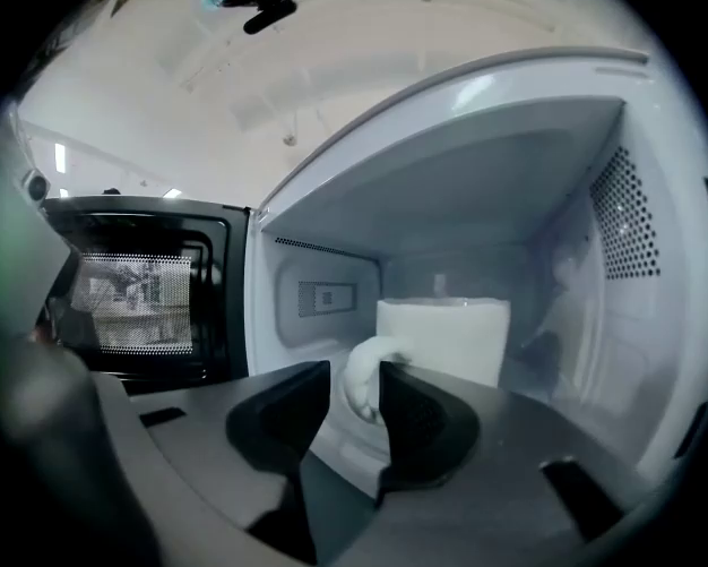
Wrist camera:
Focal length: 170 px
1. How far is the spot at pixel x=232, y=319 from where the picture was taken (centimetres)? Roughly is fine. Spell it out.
Seventeen centimetres
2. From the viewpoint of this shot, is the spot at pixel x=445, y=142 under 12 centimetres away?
Yes
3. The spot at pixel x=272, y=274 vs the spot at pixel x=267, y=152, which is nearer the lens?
The spot at pixel x=272, y=274
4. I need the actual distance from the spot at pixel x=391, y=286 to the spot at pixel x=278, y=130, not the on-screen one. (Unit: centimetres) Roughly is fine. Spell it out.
Three hundred thirty-two centimetres
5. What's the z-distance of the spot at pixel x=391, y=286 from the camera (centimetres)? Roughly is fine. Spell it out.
Thirty-six centimetres
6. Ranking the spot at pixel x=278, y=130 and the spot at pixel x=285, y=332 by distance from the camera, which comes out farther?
The spot at pixel x=278, y=130
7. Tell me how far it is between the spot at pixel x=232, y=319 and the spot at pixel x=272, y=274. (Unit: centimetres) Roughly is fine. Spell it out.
Seven centimetres
